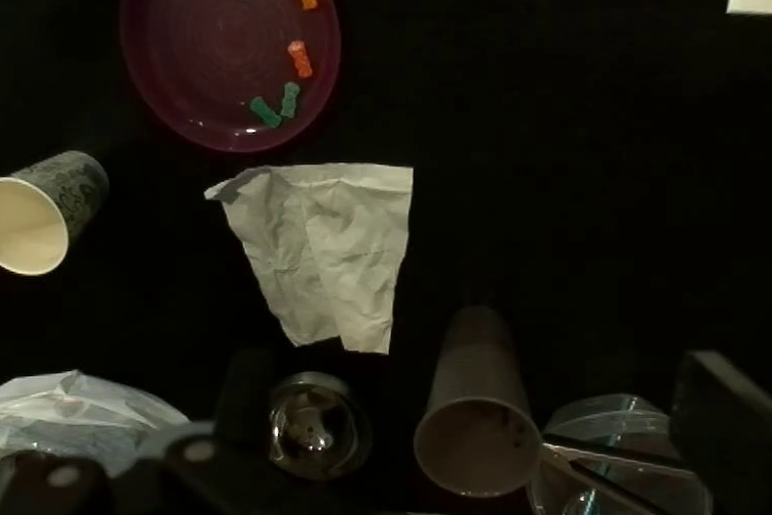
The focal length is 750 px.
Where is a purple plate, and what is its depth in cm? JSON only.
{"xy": [212, 16], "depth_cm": 61.8}
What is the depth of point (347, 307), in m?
0.719
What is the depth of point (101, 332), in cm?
80.0
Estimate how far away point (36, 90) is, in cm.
67.7
